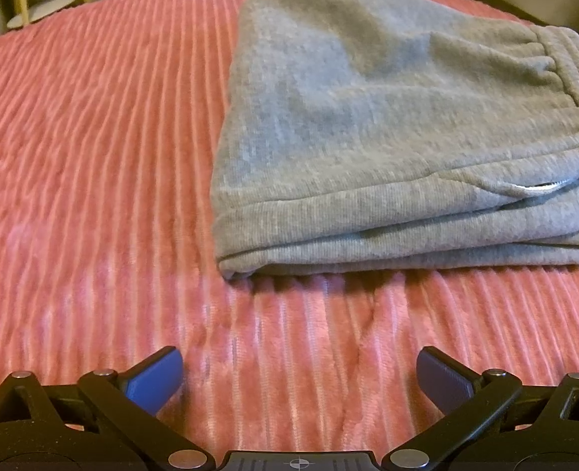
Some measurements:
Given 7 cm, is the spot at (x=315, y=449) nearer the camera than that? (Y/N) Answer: N.
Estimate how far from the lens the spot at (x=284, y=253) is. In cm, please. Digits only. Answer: 16.6
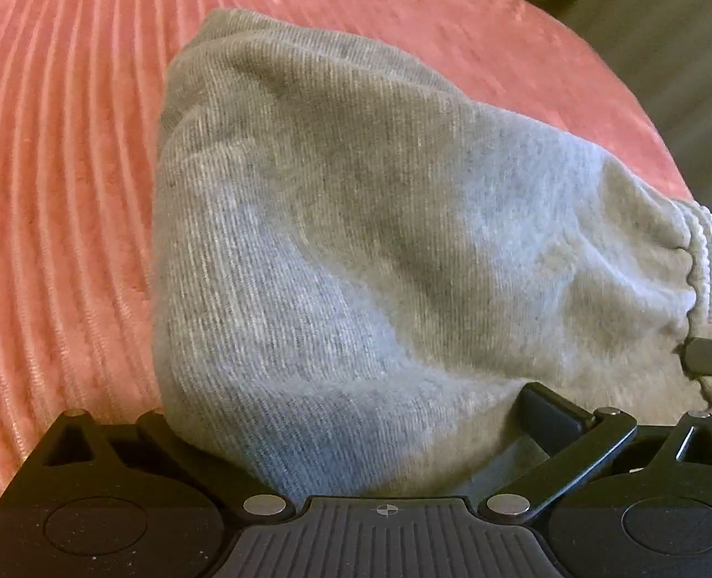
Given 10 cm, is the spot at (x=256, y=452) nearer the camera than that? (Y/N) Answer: Y.
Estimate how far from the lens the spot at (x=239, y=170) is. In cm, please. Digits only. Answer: 9.6
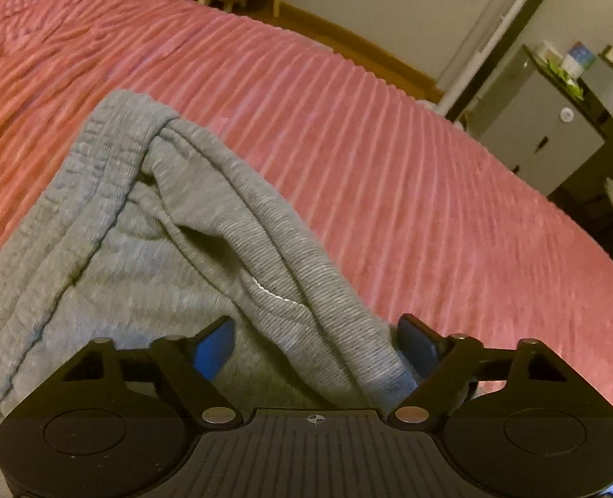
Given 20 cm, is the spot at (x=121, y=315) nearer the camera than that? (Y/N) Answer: Y.
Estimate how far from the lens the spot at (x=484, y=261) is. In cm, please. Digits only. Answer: 22.5
